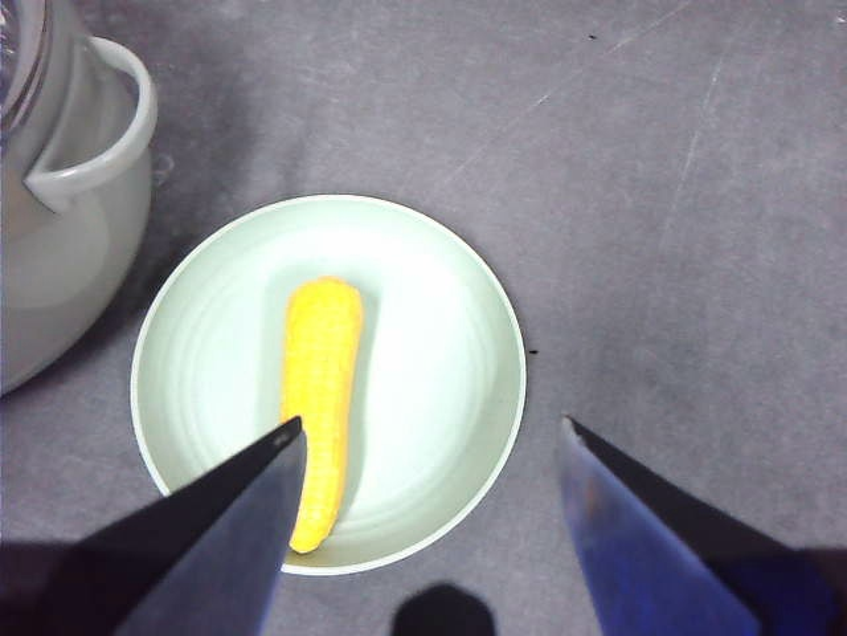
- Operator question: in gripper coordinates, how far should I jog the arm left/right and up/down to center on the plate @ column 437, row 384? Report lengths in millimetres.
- 2 millimeters to the right; 84 millimeters down
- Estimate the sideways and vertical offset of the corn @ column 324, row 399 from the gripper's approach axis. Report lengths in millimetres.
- 53 millimeters to the left; 70 millimeters down
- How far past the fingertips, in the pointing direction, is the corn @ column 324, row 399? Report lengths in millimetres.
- 140 millimeters
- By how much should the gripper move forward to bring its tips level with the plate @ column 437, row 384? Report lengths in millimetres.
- 182 millimeters
